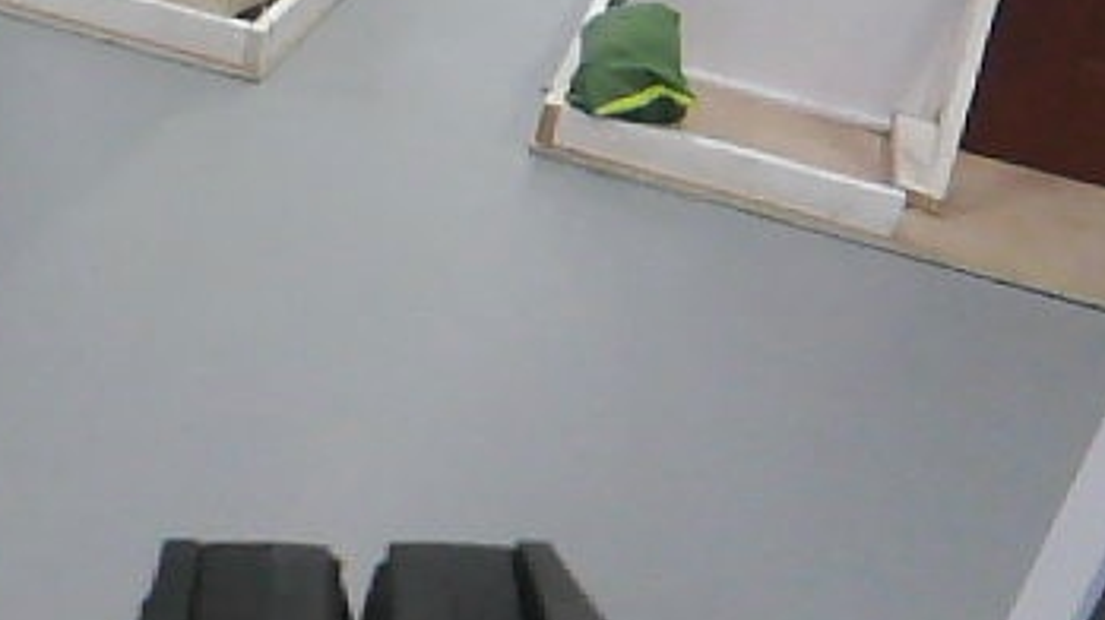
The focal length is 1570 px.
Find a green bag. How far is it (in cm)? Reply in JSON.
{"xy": [628, 71], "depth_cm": 266.8}
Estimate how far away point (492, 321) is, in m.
2.169
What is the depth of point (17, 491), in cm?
167.9
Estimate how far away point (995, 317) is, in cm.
242.4
